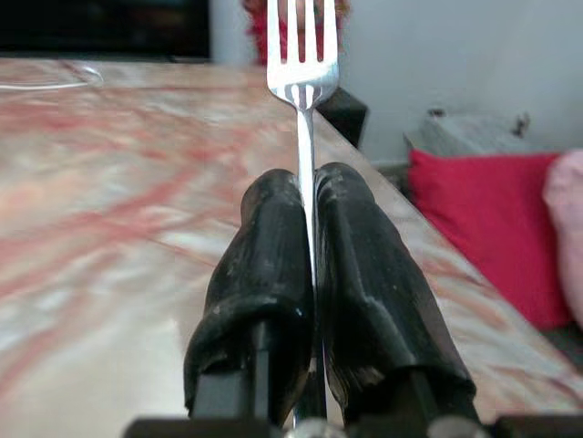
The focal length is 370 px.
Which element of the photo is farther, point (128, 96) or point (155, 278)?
point (128, 96)

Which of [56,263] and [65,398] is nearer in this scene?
[65,398]

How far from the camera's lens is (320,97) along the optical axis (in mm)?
116

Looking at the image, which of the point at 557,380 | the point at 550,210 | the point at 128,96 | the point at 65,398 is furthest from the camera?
the point at 550,210

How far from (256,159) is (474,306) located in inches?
10.93

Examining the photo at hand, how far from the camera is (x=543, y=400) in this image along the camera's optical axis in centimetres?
23.5

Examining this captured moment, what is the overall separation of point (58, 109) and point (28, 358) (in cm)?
37.9

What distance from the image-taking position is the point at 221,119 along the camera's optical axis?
1.720ft

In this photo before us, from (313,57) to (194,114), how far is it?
1.458 feet

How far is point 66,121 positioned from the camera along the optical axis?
453 millimetres

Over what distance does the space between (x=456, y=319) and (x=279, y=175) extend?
0.247 meters

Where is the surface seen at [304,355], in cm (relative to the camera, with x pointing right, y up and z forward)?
(0.3, -2.9, 7.2)

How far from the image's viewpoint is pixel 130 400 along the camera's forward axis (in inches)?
7.94

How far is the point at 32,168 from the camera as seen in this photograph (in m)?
0.363

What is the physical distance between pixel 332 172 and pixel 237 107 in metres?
0.512

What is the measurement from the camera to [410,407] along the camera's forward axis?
6.0 cm

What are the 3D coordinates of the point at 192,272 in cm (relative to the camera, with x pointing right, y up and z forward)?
(-7.4, -4.7, 28.3)

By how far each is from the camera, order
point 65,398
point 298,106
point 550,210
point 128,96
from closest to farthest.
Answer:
1. point 298,106
2. point 65,398
3. point 128,96
4. point 550,210

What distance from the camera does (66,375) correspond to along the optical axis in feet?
0.682

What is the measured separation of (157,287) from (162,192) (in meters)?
0.122

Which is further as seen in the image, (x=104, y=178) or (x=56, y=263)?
(x=104, y=178)

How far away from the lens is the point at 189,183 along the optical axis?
1.236 ft

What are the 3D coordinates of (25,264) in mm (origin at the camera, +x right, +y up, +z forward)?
(-193, -39, 267)
